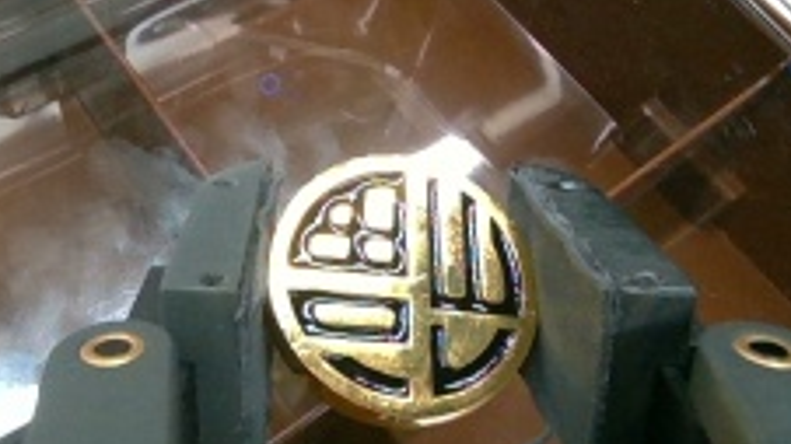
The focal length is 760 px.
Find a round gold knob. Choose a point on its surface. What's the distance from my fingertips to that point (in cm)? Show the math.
Where the fingertips would meet: at (390, 236), depth ≈ 11.4 cm
Round gold knob: at (400, 291), depth ≈ 9.3 cm
Forward = object depth − fingertip depth = 9.3 − 11.4 = -2.1 cm
Right of the fingertips ≈ 0.0 cm
Down from the fingertips ≈ 0.5 cm
Total distance = √(forward² + right² + down²) = √((-2.1)² + 0.0² + 0.5²) = 2.2 cm
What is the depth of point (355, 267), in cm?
9.4
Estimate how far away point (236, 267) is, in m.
0.079
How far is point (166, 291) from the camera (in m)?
0.075
